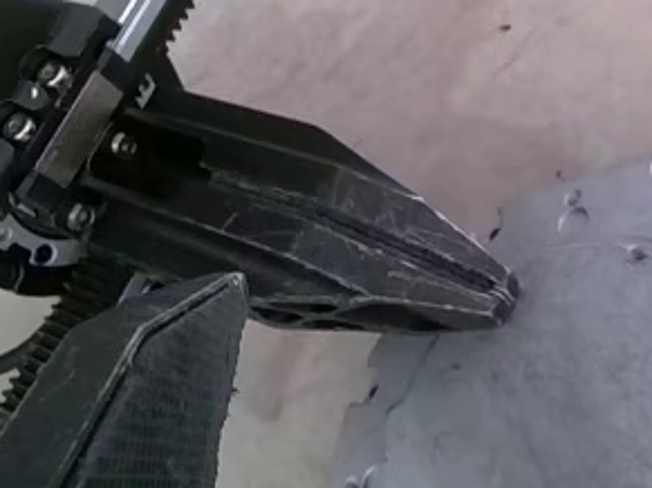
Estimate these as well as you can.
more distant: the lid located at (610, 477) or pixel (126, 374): The lid located at (610, 477).
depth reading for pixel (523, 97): 0.19 meters.
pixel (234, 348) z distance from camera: 0.10 meters.
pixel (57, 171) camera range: 0.14 meters.
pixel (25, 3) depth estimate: 0.14 meters.
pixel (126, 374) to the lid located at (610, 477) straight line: 0.06 meters.
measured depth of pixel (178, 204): 0.14 meters.
